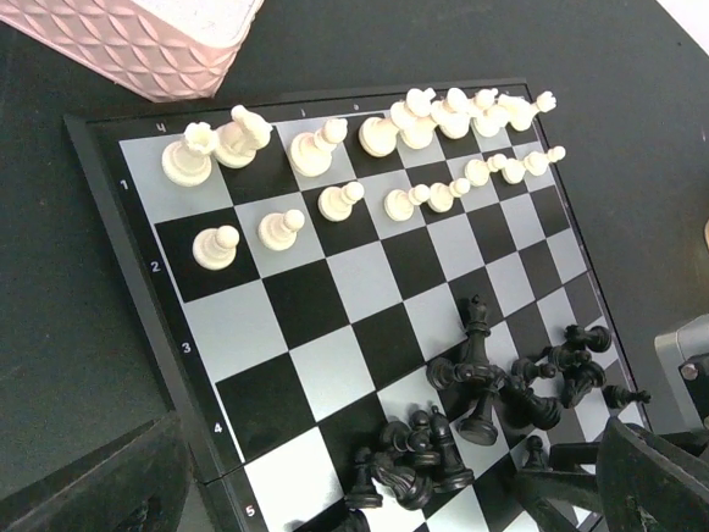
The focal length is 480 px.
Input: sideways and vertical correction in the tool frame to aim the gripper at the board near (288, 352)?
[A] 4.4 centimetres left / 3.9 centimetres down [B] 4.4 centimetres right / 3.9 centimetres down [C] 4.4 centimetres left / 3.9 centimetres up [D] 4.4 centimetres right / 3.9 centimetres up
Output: [A] 4.4 centimetres left / 3.9 centimetres down
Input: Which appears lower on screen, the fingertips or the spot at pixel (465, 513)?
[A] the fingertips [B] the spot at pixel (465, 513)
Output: [B] the spot at pixel (465, 513)
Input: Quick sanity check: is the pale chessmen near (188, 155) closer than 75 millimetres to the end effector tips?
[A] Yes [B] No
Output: [B] No
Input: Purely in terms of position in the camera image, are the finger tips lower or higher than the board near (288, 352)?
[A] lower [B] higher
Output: [A] lower
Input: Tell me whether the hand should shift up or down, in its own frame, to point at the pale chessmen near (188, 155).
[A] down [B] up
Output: [B] up
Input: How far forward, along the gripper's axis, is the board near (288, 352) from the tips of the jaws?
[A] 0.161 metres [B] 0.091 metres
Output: [B] 0.091 metres
